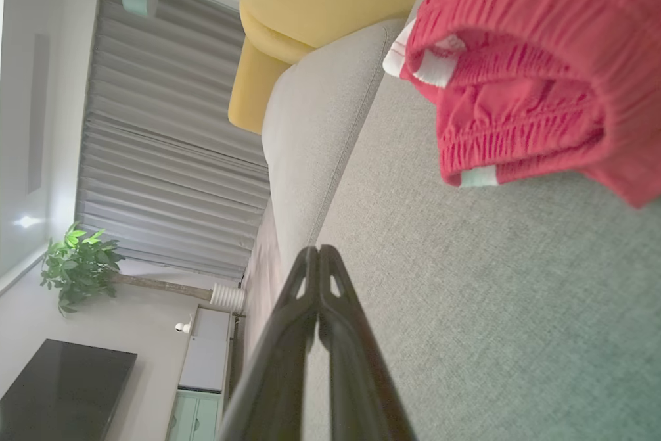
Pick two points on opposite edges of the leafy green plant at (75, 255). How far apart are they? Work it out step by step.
Physical span ≈ 68.6 cm
Edges: (67, 232), (91, 295)
Span in pixels = √((91 − 67)² + (295 − 232)²) = 67 px
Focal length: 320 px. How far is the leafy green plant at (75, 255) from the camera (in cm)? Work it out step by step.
Distance = focal length × physical span / span in pixels = 320 × 68.6 / 67 = 327.6 cm
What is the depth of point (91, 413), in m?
2.179
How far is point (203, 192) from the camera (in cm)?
379.1
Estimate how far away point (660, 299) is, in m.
0.093
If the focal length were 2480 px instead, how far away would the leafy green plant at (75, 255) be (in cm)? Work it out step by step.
Distance = focal length × physical span / span in pixels = 2480 × 68.6 / 67 = 2539.2 cm
